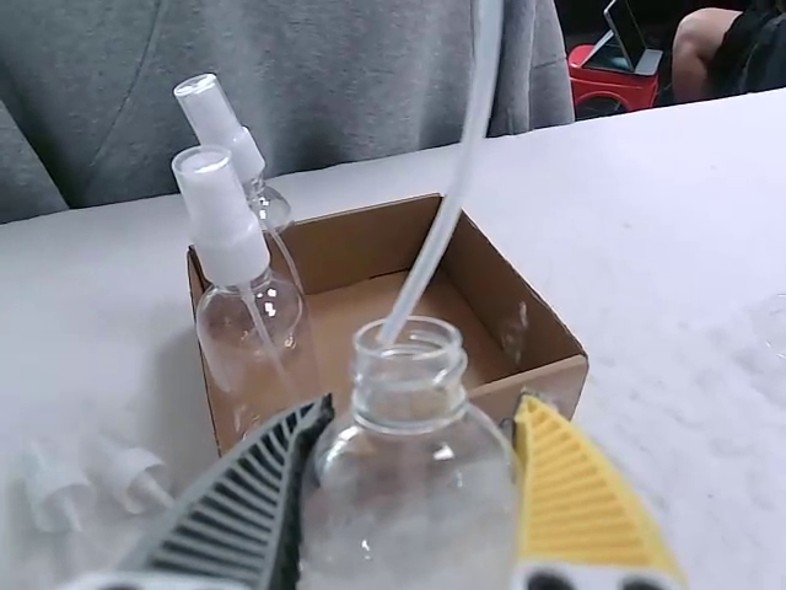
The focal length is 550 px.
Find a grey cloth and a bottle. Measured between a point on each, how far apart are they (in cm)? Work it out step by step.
Grey cloth: at (334, 80), depth ~ 47.1 cm
Bottle: at (410, 498), depth ~ 10.1 cm
Offset across the image ~ 22.7 cm
Depth offset = 47.1 - 10.1 = 37.0 cm
Straight-line distance = sqrt(offset across the image**2 + depth offset**2) = sqrt(22.7**2 + 37.0**2) = 43.4 cm
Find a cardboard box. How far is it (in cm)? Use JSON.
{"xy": [353, 257], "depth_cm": 35.9}
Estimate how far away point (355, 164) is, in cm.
52.1
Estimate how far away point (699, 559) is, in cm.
22.3
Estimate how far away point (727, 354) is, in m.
0.310
